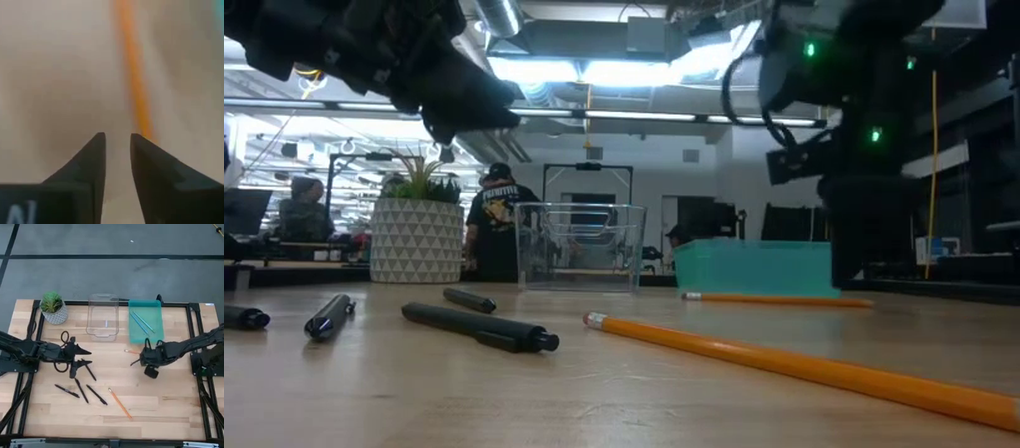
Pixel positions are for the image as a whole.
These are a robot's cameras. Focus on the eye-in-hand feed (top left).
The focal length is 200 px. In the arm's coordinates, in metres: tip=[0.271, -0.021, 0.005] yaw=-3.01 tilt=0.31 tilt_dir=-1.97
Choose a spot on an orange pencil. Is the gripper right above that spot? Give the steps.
Orange pencil: pixel (134, 81)
Where the gripper would land: (113, 137)
Offset right in the image ≈ 0.014 m
Offset up in the image ≈ 0.035 m
Image right, in the arm's axes = (cos(yaw), sin(yaw)) = (cos(-3.01), sin(-3.01)) = (-0.991, -0.131)
Image up, in the arm's axes = (-sin(yaw), cos(yaw)) = (0.131, -0.991)
Move = offset right * image right + offset up * image up = 0.014 * (-0.991, -0.131) + 0.035 * (0.131, -0.991) = (-0.009, -0.037) m
Target = tip + move = (0.271, -0.021) + (-0.009, -0.037) = (0.262, -0.058) m
Distance to move = sqrt((-0.009)^2 + (-0.037)^2) = 0.038 m
Lined up (within 0.02 m)? 0.038 >= 0.02, so no
